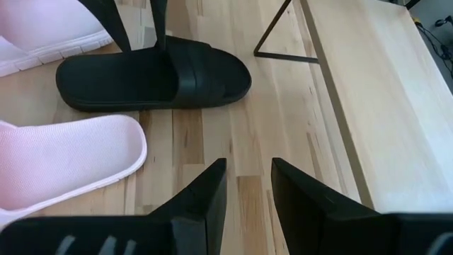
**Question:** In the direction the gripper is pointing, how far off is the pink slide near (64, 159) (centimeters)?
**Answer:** 12.2 centimeters.

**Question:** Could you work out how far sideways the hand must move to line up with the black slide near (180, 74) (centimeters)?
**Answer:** Left: 7.5 centimeters.

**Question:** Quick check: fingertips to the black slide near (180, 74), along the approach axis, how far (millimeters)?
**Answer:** 196 millimeters.

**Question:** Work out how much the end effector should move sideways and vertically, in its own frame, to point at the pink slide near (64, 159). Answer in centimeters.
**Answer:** Left: 19.2 centimeters; down: 6.2 centimeters.

